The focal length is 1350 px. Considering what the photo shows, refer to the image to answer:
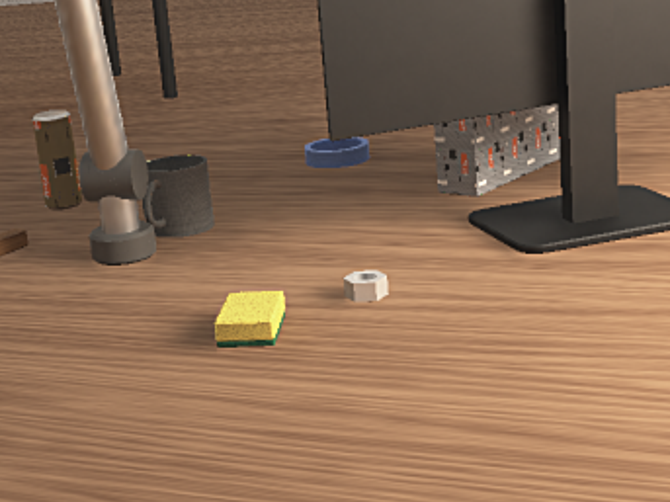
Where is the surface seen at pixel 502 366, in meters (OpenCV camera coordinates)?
(0.144, 0.100, 1.218)

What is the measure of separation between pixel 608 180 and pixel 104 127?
22.36 inches

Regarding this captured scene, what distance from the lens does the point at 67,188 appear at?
6.120ft

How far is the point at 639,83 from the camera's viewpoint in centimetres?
158.2

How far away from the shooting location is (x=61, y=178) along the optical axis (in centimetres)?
185.9

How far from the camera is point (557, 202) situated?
5.445 feet

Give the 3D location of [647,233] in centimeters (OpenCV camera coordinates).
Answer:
(33.3, -1.9, 154.1)

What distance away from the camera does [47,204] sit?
6.157 ft

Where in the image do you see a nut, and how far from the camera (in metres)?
(366, 286), 1.401 metres

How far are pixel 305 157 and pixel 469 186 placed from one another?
1.072 feet

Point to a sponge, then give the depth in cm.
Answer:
(251, 319), 130.3 cm

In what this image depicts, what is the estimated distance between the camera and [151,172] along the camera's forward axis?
5.490 feet

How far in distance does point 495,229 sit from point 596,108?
0.171 meters

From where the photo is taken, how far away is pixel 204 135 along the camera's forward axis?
2261mm

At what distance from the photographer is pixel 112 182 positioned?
1.572m
